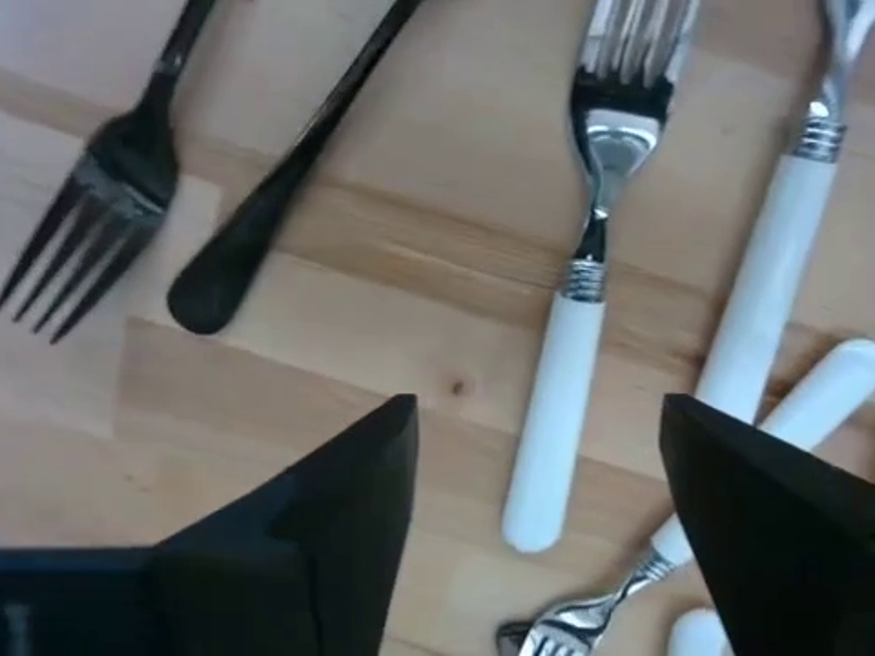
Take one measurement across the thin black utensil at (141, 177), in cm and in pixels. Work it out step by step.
True span ≈ 2.3 cm
Edge pixels: (88, 144), (171, 196)
Apparent span = √((171 - 88)² + (196 - 144)²) = 98 px
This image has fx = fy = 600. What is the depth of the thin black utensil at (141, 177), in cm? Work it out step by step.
Distance from the camera = focal length · true span / apparent span = 600 · 2.3 / 98 = 14.1 cm
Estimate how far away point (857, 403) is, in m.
0.165
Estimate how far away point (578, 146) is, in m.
0.146
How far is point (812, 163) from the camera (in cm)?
14.1
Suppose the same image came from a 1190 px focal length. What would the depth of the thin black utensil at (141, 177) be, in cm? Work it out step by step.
Distance from the camera = focal length · true span / apparent span = 1190 · 2.3 / 98 = 27.9 cm
